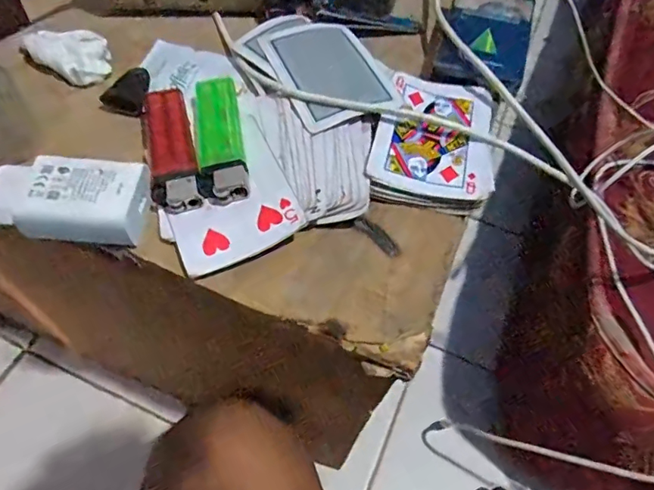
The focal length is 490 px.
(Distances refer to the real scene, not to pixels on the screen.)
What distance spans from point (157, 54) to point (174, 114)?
7.1 centimetres

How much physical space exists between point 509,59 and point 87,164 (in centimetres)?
25.3

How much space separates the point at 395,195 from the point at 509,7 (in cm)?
17.2

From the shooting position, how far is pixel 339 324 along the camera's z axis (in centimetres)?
22.5

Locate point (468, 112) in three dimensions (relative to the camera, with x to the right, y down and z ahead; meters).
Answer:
(0.084, -0.079, 0.292)

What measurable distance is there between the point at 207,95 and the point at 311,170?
0.253 feet

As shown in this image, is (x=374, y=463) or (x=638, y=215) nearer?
(x=638, y=215)

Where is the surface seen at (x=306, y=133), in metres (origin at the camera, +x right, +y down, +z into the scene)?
(-0.011, -0.062, 0.273)

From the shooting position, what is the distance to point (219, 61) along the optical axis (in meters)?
0.314

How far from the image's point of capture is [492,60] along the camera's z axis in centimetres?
30.5

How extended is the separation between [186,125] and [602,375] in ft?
1.127

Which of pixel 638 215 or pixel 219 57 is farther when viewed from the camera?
pixel 638 215

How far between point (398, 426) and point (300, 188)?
0.368m

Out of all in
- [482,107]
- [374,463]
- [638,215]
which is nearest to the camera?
[482,107]

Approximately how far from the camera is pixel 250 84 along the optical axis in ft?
0.996

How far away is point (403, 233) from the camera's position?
1.046ft

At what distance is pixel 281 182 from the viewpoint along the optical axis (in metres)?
0.252

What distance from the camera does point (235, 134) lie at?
0.267 m

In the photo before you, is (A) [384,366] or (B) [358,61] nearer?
(A) [384,366]

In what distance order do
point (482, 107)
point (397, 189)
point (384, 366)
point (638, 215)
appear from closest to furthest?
1. point (384, 366)
2. point (397, 189)
3. point (482, 107)
4. point (638, 215)

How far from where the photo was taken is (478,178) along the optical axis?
0.859 ft

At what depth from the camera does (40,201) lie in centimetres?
22.7

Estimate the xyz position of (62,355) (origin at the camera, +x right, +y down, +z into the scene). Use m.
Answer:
(-0.298, 0.124, 0.556)
